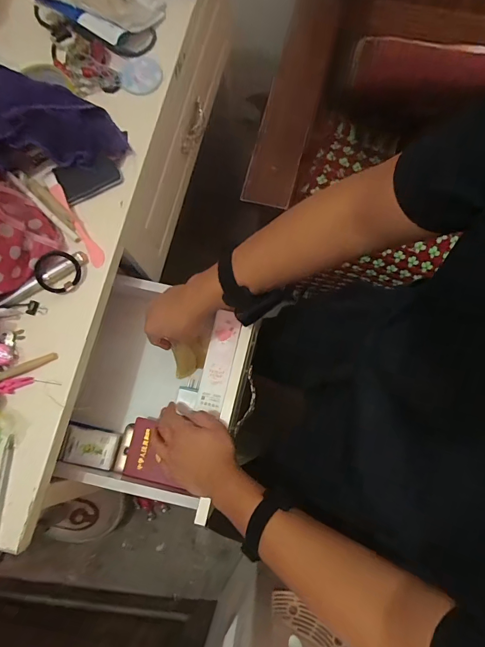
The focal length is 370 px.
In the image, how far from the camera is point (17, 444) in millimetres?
461

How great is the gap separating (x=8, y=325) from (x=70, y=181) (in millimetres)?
215

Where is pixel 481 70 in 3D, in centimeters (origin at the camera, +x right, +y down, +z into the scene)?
(36.1, -37.4, 57.5)

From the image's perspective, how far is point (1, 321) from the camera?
0.50 metres

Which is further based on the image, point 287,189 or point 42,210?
point 287,189

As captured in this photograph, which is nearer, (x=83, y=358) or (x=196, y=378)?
(x=83, y=358)

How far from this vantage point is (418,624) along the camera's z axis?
0.25 metres

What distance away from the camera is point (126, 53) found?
2.011ft

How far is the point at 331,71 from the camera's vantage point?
2.787 ft

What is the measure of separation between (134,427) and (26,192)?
359 millimetres

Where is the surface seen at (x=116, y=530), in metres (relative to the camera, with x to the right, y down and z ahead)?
(-0.356, 0.594, 1.006)

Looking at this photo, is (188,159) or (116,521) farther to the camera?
(116,521)

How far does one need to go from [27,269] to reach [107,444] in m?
0.27

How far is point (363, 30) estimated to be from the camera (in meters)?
0.82

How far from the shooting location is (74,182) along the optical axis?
21.72 inches

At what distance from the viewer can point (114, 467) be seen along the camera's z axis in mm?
561

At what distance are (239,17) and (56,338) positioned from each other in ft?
3.33

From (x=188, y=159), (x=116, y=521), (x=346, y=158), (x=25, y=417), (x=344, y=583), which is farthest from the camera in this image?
(x=116, y=521)

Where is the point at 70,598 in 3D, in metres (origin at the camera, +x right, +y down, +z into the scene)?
(-0.491, 0.794, 1.000)

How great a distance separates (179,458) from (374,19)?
3.055 feet

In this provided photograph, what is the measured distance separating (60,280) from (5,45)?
1.405 feet

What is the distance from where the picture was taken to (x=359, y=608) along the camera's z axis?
27.2 centimetres

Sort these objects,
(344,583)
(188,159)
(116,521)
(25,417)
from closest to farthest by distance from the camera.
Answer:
(344,583), (25,417), (188,159), (116,521)
